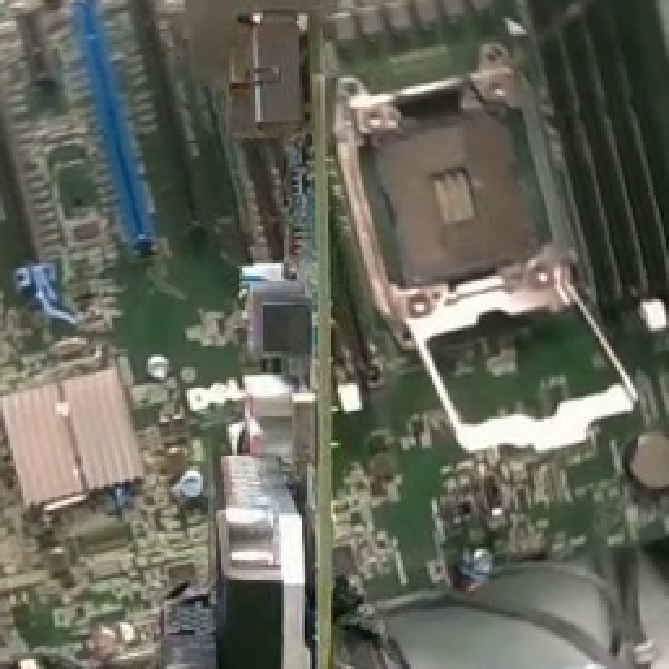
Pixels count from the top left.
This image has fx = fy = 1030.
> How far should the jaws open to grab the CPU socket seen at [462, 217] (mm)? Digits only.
79
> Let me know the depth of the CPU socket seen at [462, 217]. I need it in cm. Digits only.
38
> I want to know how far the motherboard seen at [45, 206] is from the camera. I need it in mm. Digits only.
377
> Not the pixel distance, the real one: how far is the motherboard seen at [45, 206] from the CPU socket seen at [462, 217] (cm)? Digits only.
15
